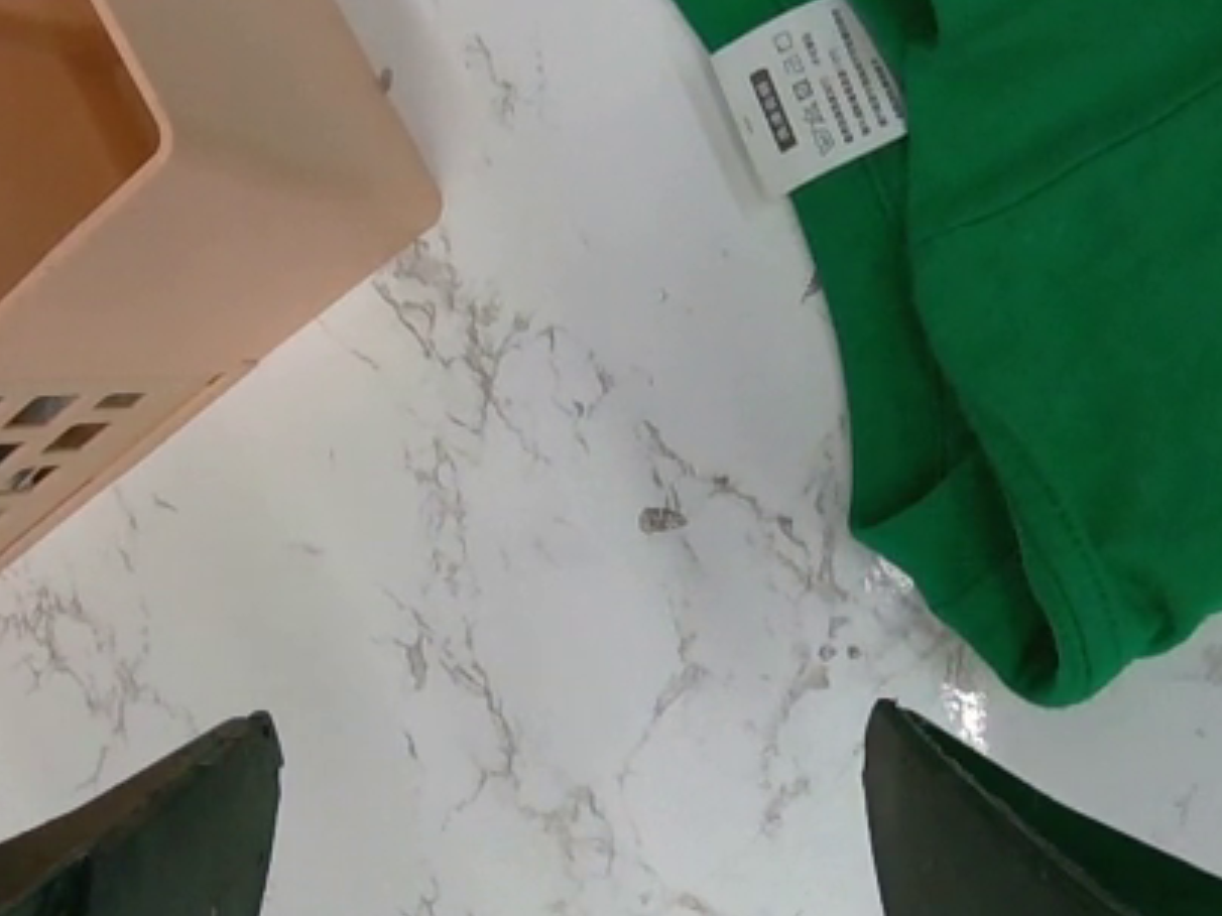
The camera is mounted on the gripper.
1. is the white care label more than 60 mm across
Return a boolean.
False
2. Which way should someone move the green t-shirt located at (1178, 285) so it appears centred left-to-right in the photo, with the camera unchanged?
Left.
3. Horizontally in the photo, is the path from the green t-shirt located at (1178, 285) to the white care label to the right or to the left?
Left.
4. For moving the white care label to the green t-shirt located at (1178, 285), state the direction in the image: up or down.
Down.
